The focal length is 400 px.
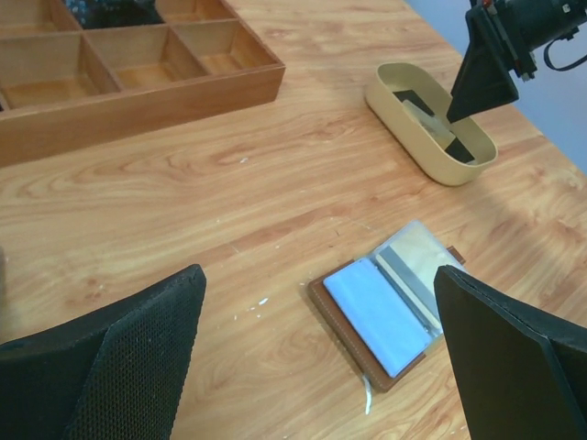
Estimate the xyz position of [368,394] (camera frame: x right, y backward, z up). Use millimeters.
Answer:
(58, -300, -135)

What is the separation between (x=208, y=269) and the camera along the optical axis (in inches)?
12.74

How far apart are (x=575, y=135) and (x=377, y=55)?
37.2 centimetres

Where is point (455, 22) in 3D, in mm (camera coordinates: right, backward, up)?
(319, -755, 389)

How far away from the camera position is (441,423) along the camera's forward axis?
0.301m

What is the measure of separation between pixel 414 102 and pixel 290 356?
39.8cm

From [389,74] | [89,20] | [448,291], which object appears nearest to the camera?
[448,291]

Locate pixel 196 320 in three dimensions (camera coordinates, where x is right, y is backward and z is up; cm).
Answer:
(-3.4, -14.4, -3.6)

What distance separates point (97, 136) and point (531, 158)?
1.896 feet

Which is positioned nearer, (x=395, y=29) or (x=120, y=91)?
(x=120, y=91)

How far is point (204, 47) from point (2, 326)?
0.340 metres

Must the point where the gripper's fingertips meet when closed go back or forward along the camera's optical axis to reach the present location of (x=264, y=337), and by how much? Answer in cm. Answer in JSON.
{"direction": "forward", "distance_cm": 15.5}

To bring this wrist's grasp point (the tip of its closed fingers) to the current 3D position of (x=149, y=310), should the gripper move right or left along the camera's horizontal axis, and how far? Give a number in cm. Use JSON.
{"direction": "left", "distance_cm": 4.7}

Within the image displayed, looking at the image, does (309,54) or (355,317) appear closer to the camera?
(355,317)

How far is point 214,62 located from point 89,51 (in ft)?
0.438

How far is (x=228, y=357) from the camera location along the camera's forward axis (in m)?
0.288

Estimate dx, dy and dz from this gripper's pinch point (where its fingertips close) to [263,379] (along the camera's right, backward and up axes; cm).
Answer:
(-3.1, -13.7, -9.5)

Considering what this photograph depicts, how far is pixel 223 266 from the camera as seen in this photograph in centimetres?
32.9

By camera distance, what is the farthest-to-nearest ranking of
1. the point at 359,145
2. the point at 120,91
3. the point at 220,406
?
the point at 359,145 > the point at 120,91 > the point at 220,406

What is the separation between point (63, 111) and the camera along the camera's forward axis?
31.6 cm

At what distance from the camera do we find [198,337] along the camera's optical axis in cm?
29.1

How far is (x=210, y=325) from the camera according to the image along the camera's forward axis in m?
0.298

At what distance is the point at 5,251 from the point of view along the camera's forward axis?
28.9 cm

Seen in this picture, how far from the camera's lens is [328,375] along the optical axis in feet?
0.984

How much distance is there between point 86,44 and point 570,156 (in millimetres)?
735

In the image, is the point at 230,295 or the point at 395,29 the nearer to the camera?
the point at 230,295

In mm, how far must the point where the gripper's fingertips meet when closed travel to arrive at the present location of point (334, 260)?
218
